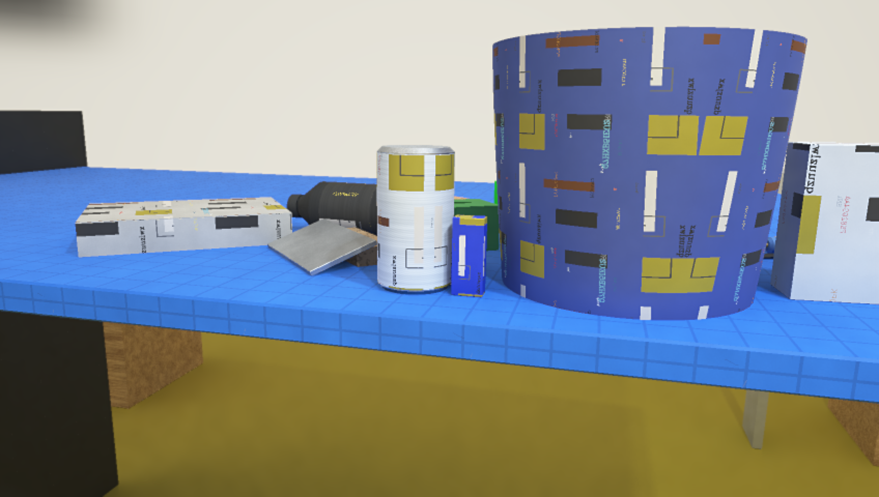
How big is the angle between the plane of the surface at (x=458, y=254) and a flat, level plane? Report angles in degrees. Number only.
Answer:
90
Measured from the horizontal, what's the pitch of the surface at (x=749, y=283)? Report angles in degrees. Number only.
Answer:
84
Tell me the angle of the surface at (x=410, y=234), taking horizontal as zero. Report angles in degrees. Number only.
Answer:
90
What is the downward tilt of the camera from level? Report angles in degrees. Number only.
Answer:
12
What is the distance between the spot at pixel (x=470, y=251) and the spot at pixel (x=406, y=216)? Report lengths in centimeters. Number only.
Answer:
5.9
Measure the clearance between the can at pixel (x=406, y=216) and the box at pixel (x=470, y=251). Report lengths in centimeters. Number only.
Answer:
0.5
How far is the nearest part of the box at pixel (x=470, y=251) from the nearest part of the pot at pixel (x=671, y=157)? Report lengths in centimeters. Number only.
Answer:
1.9
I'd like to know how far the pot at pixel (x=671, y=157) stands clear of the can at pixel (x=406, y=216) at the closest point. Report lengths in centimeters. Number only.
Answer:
3.7
